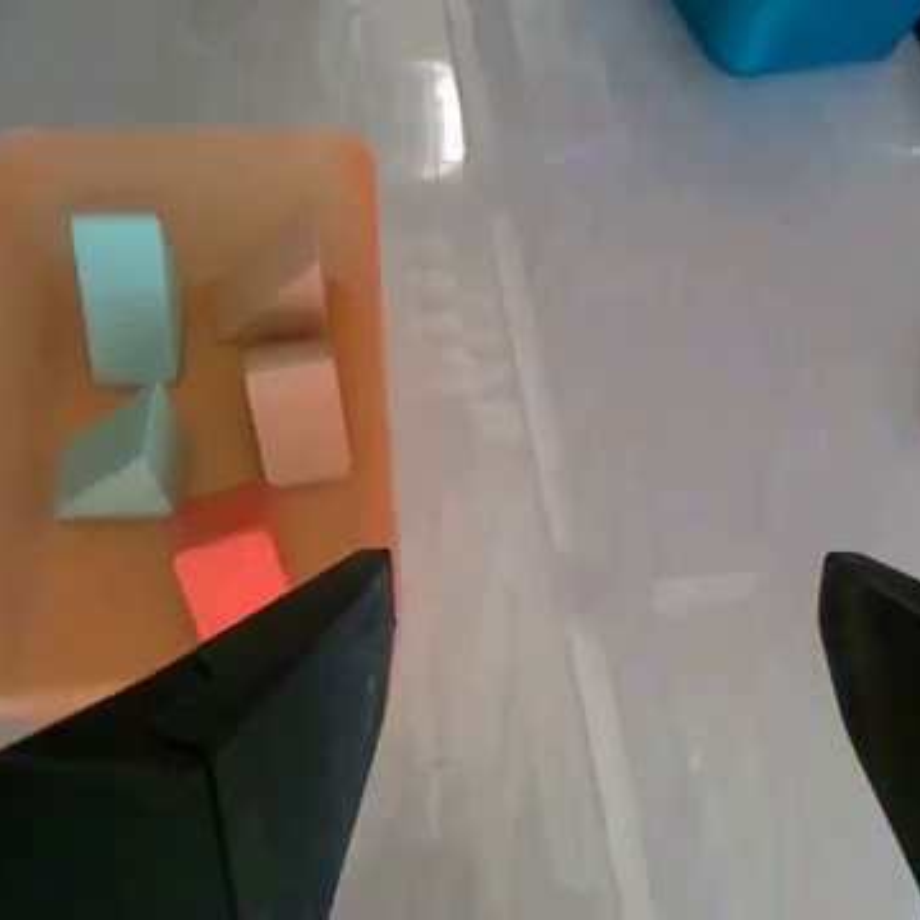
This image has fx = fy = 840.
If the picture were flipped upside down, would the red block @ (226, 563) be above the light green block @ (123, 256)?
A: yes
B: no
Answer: A
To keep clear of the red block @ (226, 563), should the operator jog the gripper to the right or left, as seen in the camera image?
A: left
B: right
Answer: B
